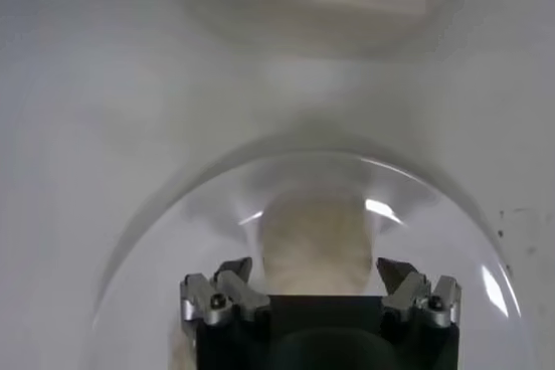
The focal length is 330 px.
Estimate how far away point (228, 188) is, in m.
0.221
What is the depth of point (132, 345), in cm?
21.8
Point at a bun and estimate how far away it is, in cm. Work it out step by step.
Position in the image: (312, 236)
Edges: (259, 242), (371, 242)
Size in the image = 371 - 259 = 112 px
Actual size ≈ 8.3 cm
Depth = focal length · actual size / size in the image = 330 · 8.3 / 112 = 24.5 cm
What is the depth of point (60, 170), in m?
0.238
